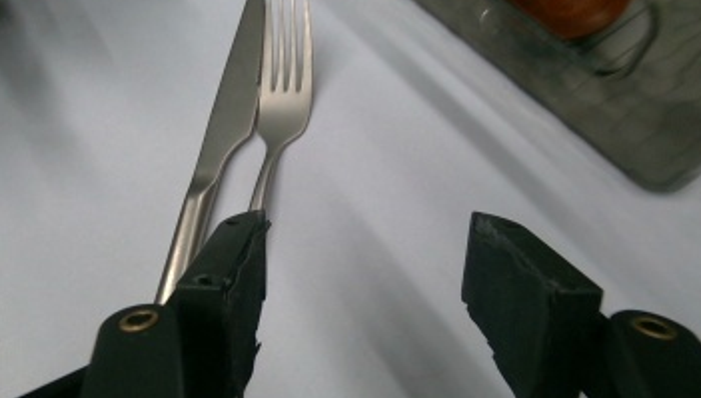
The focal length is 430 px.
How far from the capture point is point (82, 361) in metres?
0.15

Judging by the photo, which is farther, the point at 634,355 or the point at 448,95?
the point at 448,95

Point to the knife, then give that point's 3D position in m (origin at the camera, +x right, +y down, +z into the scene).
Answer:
[222, 139], at (-0.055, -0.026, 0.184)

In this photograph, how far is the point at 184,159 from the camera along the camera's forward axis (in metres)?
0.18

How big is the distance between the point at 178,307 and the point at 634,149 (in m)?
0.15

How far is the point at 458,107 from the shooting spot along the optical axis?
178mm

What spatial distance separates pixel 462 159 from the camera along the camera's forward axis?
0.553ft

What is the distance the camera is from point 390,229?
161mm

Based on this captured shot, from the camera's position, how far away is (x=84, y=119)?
20.1 cm

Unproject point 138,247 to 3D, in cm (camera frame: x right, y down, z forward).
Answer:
(-8.6, 1.9, 17.0)

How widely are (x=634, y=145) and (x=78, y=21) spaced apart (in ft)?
0.87

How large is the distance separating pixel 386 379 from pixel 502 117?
0.352ft

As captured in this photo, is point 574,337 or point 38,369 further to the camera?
point 38,369

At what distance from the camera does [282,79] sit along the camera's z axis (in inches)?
7.61

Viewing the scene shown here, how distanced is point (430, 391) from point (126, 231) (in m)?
0.13

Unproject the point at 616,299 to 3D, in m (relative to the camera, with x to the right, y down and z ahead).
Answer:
(0.084, 0.032, 0.143)

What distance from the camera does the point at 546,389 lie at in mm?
74

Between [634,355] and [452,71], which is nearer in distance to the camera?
[634,355]
